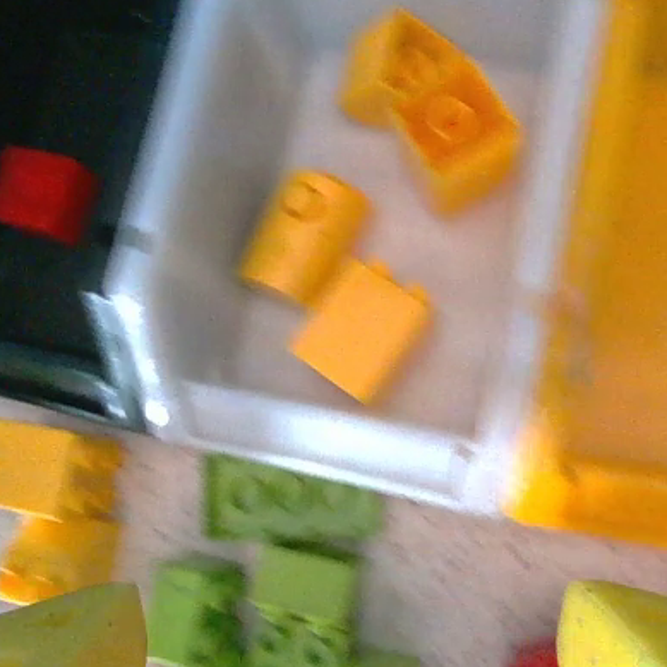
1. Would the part of the yellow bin seen at (x=664, y=294) be in the half of this photo touching the neighbouring image if the neighbour went on the right?
yes
2. Where should a robot be, left or right of the yellow bin seen at (x=664, y=294), to push it away from the side edge of the picture it's nearest?
right
